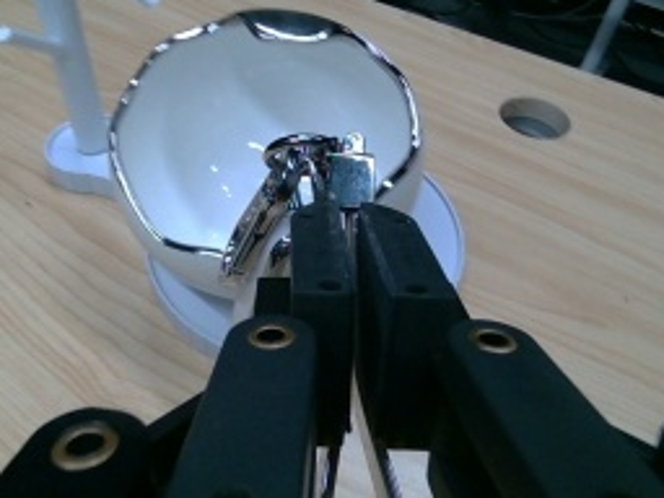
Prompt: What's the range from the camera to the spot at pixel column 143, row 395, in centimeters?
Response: 24.8

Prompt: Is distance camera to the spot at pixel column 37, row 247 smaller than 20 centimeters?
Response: No

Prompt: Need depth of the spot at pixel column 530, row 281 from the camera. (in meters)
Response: 0.307

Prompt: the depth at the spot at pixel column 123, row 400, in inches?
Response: 9.7

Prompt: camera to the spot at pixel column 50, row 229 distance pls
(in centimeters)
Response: 30.7

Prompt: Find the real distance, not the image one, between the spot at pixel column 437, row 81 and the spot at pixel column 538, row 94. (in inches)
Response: 3.0

